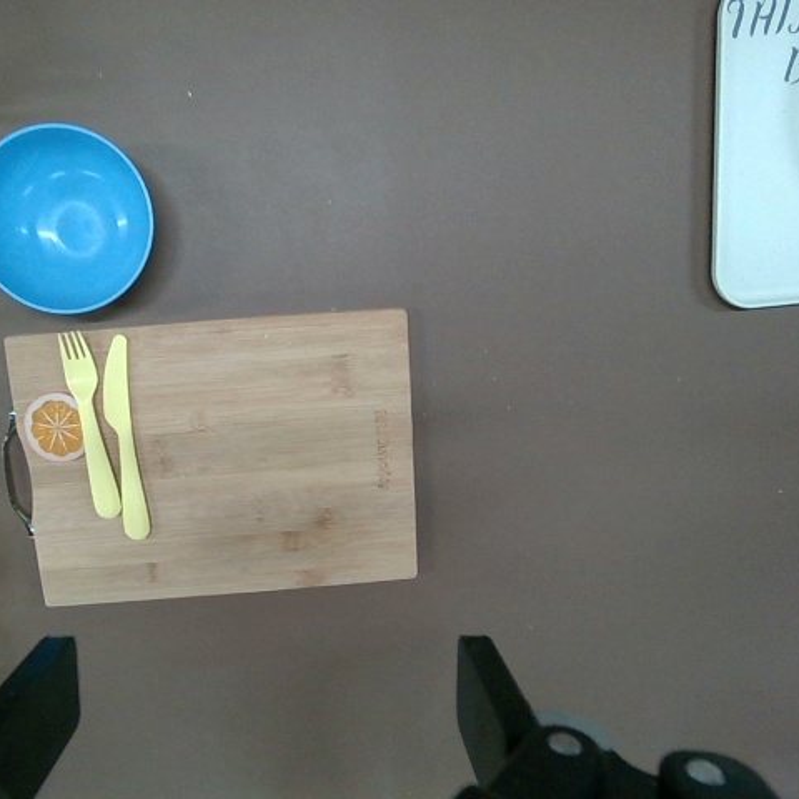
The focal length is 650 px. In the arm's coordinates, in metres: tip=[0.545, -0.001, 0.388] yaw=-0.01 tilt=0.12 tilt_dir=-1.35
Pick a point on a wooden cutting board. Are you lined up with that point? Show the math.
Wooden cutting board: at (273, 420)
Going straight down, the gripper lands at: (283, 387)
Gap right in the picture ≈ -0.009 m
Gap up in the picture ≈ -0.027 m
Picture right, in the arm's axes = (cos(yaw), sin(yaw)) = (cos(-0.01), sin(-0.01)) = (1.000, -0.010)
Picture up, in the arm's axes = (-sin(yaw), cos(yaw)) = (0.010, 1.000)
Move = gap right · picture right + gap up · picture up = -0.009 · (1.000, -0.010) + (-0.027) · (0.010, 1.000) = (-0.009, -0.027) m
New position = tip + move = (0.545, -0.001) + (-0.009, -0.027) = (0.536, -0.028) m
Length of the move = √((-0.009)² + (-0.027)²) = 0.028 m
Lined up (within 0.02 m)? 0.028 ≥ 0.02, so no
